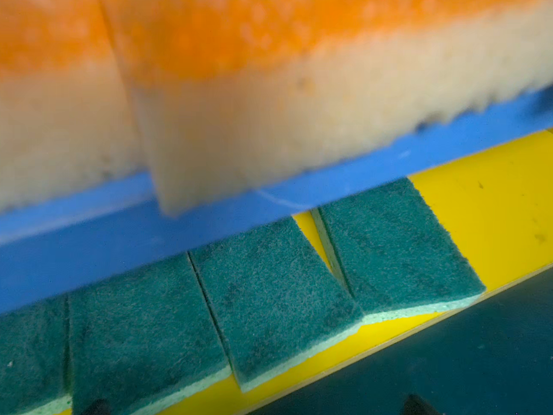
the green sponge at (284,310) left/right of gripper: right
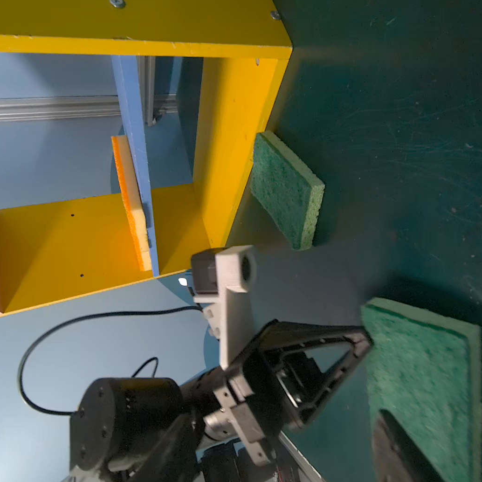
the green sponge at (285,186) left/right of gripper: right
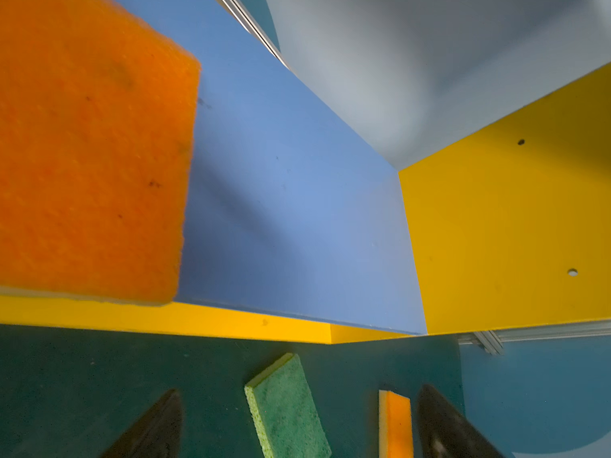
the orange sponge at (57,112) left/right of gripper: left
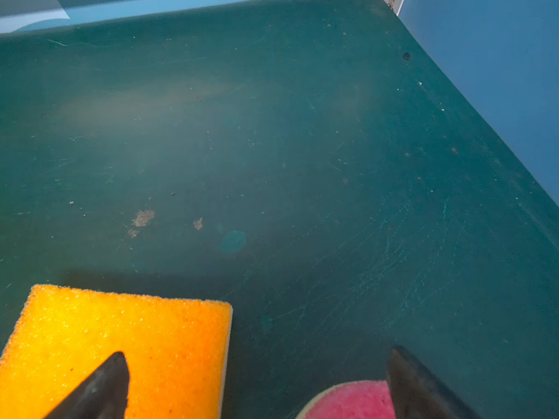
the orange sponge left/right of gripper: left
